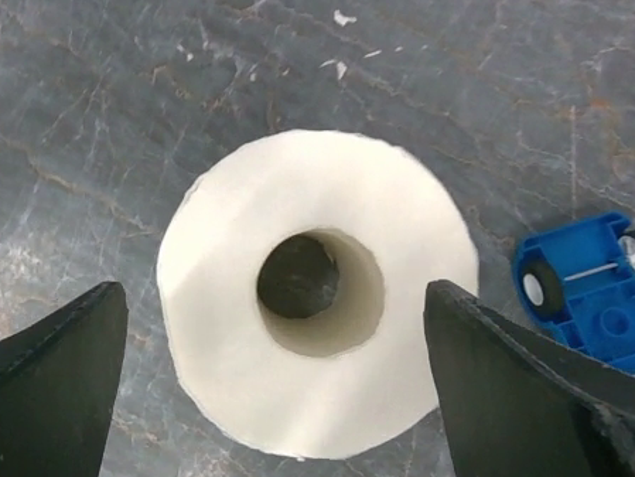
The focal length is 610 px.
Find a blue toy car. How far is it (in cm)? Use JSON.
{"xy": [586, 266], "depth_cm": 27.8}
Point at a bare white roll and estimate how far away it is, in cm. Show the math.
Location: (311, 387)
Edge pixels: (256, 447), (363, 137)
Size in the image = √((363 - 256)² + (447 - 137)²) = 328 px
Actual size ≈ 10.0 cm
Distance from the camera = focal length × actual size / size in the image = 610 × 10.0 / 328 = 18.6 cm
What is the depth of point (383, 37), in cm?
29.6
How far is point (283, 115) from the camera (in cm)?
29.1
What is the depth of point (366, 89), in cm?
29.4
